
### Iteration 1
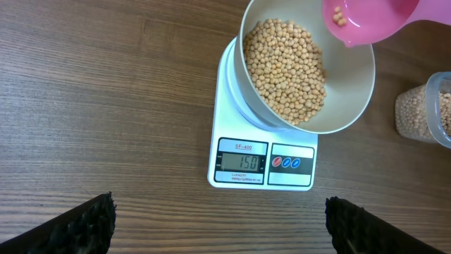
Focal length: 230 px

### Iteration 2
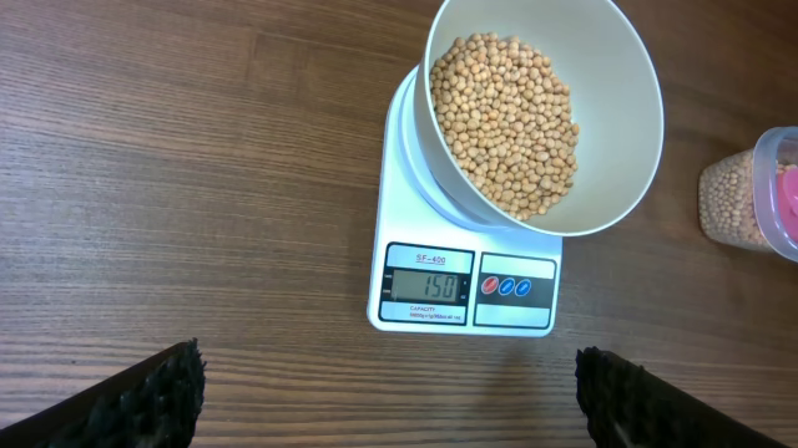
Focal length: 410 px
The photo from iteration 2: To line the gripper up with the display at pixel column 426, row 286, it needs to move 18 mm right.
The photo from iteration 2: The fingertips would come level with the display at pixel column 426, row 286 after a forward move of 168 mm.
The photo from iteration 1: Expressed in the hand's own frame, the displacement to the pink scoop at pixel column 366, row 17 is 124 mm right, 71 mm up and 152 mm forward.
